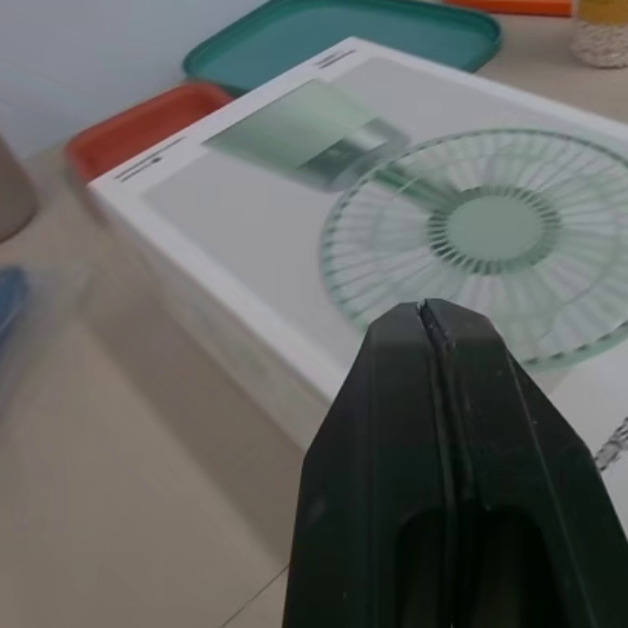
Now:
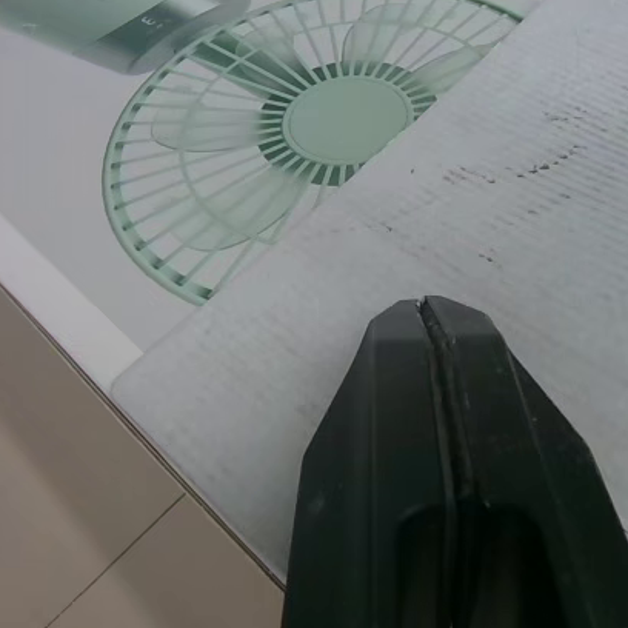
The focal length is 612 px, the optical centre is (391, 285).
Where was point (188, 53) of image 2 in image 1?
[369, 177]
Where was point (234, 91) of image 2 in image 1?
[407, 206]
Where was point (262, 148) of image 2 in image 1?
[433, 248]
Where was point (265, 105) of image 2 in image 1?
[431, 217]
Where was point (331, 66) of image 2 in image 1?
[477, 189]
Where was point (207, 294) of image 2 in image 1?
hidden
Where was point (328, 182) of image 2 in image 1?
[484, 273]
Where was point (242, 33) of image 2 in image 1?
[407, 163]
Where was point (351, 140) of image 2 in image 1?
[498, 244]
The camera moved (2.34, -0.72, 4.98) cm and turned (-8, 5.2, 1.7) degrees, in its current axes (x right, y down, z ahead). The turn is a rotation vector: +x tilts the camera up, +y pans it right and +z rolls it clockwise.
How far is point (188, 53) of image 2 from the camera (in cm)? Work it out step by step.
Match in image 1: (369, 177)
Lens distortion: small
Corrected for the turn = (369, 177) rotated by (8, -5.2, -1.7) degrees = (307, 86)
Disparity in x = 307 - 188 = 119 px
Pixels from centre = 307 - 391 = -84 px
Depth = (focal length * move right - pixels from centre * move ahead) / disparity = (612 * 2.34 - (-84) * 4.98) / 119 = (1432.08 - (-418.32)) / 119 = 1850.4 / 119 = 15.5 cm
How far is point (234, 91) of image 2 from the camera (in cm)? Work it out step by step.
Match in image 1: (407, 206)
Lens distortion: small
Corrected for the turn = (407, 206) rotated by (8, -5.2, -1.7) degrees = (347, 117)
Disparity in x = 347 - 234 = 113 px
Pixels from centre = 347 - 391 = -44 px
Depth = (focal length * move right - pixels from centre * move ahead) / disparity = (612 * 2.34 - (-44) * 4.98) / 113 = (1432.08 - (-219.12)) / 113 = 1651.2 / 113 = 14.6 cm
